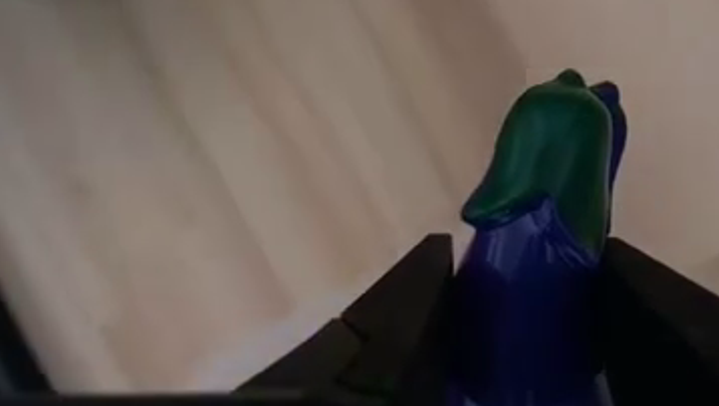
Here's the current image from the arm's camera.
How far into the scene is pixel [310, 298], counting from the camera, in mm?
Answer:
roughly 291 mm
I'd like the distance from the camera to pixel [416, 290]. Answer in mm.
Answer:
roughly 85 mm
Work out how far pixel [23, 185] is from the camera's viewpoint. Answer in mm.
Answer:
roughly 329 mm
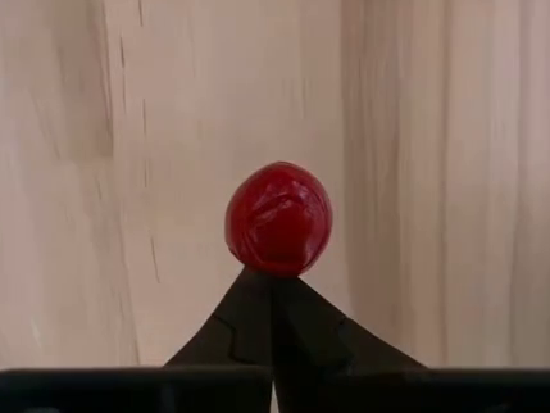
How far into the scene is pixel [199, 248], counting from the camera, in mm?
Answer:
roughly 208 mm
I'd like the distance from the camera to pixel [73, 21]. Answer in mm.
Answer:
roughly 183 mm
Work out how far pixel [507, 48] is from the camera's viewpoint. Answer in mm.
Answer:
roughly 217 mm
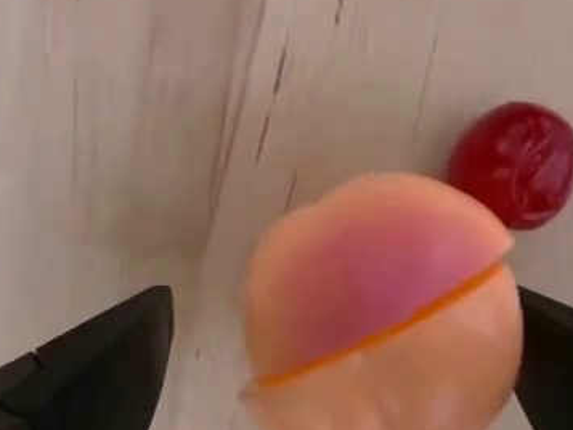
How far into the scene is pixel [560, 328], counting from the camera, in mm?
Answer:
roughly 85 mm
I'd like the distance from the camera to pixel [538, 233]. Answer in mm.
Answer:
roughly 124 mm
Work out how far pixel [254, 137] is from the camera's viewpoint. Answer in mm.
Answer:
roughly 119 mm
